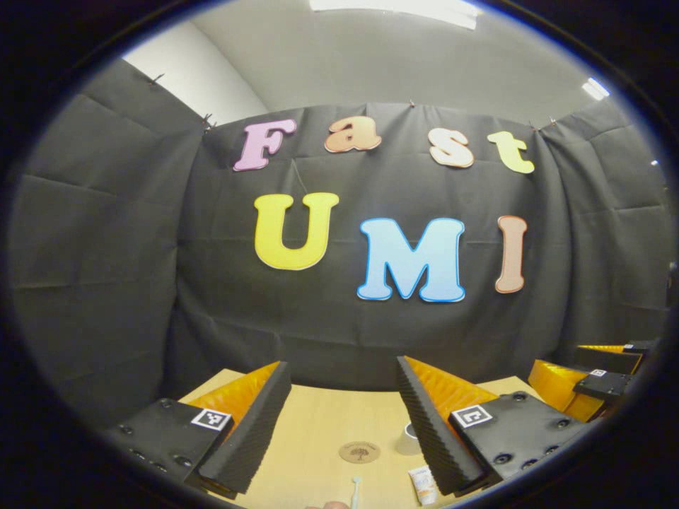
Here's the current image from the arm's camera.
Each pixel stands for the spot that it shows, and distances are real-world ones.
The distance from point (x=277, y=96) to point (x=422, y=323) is 314.8 cm.
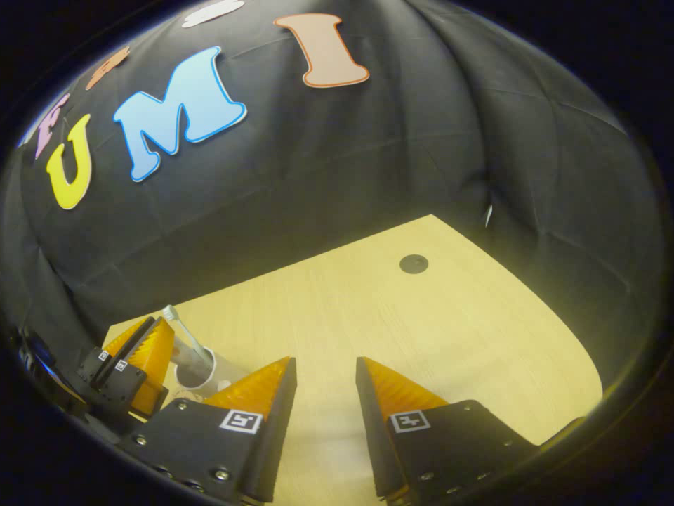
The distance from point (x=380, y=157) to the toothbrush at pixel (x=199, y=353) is 53.0 cm.
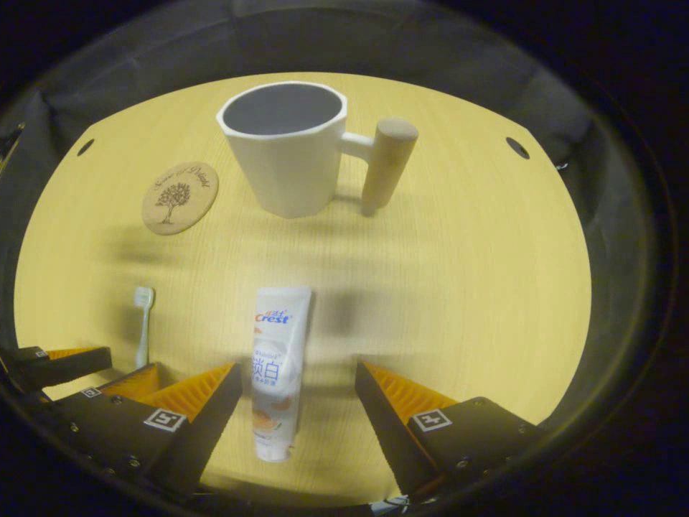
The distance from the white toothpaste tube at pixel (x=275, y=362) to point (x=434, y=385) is 13.0 cm.
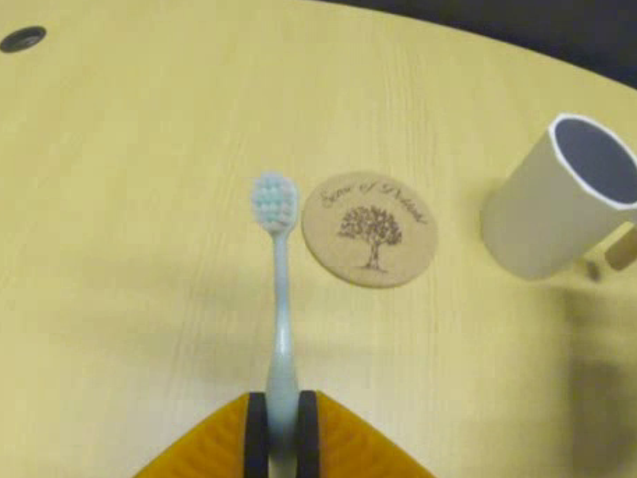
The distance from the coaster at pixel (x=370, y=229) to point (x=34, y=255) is 19.2 cm.
